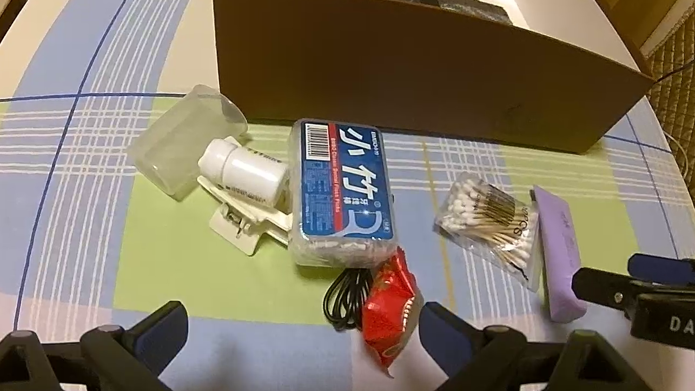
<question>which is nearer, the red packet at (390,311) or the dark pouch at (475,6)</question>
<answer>the red packet</answer>
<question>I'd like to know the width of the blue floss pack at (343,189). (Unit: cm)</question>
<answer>5.5 centimeters</answer>
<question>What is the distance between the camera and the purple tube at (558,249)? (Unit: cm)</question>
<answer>25.2 centimeters</answer>
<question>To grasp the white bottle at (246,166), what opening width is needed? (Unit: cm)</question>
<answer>2.5 centimeters</answer>
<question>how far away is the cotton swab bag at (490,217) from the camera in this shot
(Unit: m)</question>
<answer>0.254 meters</answer>
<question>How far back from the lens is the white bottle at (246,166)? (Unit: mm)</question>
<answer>219 millimeters</answer>
